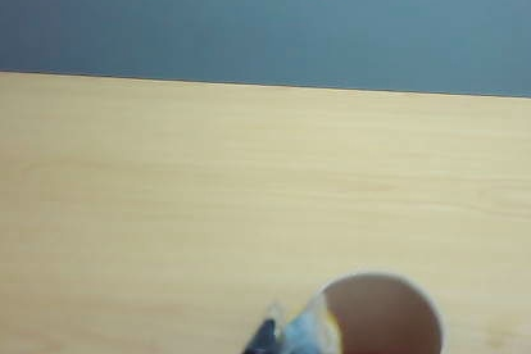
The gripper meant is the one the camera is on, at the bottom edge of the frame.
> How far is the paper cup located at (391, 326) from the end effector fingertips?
roughly 260 mm
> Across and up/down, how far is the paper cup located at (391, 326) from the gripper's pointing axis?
right: 39 mm and down: 193 mm
